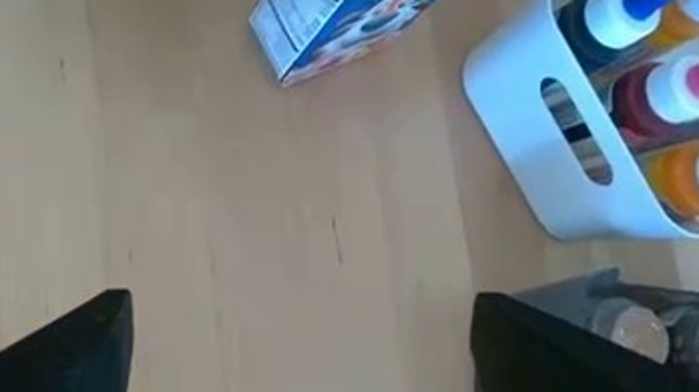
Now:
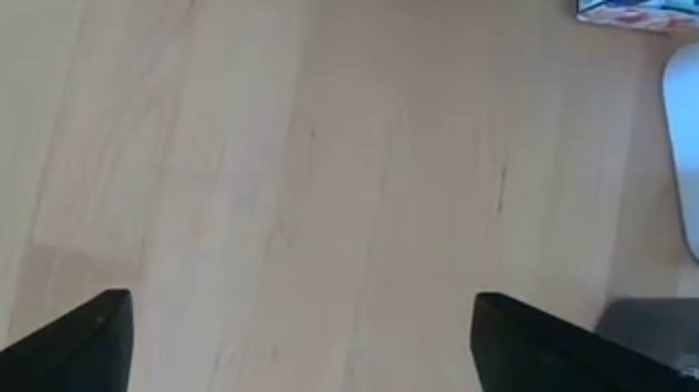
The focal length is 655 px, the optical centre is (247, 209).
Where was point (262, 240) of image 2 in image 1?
hidden
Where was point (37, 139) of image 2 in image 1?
out of view
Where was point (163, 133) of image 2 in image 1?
out of view
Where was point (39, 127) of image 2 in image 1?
out of view
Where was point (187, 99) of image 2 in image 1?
out of view
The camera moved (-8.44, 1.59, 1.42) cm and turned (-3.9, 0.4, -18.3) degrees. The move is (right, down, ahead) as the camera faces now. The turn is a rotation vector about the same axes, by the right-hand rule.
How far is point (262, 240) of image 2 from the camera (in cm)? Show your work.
In image 1: hidden, so can't triangulate
Depth by eye ≈ 27.8 cm
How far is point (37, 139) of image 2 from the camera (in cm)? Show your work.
In image 1: out of view, so can't triangulate
Depth by eye ≈ 25.0 cm
